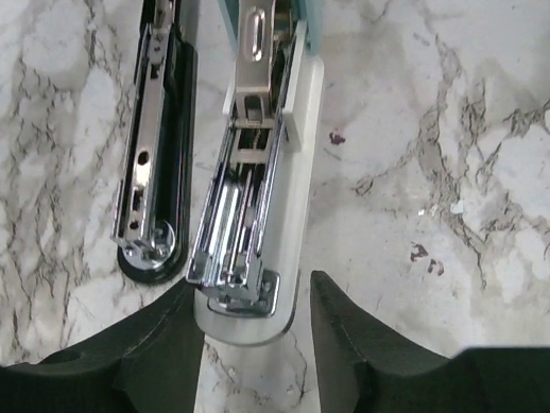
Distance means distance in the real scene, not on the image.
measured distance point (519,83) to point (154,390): 26.1 centimeters
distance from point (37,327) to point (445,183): 23.3 centimeters
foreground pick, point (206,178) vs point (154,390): Point (154,390)
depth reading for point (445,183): 22.9 centimeters
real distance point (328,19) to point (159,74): 11.7 centimeters
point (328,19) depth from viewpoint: 27.7 centimeters
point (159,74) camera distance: 24.0 centimeters
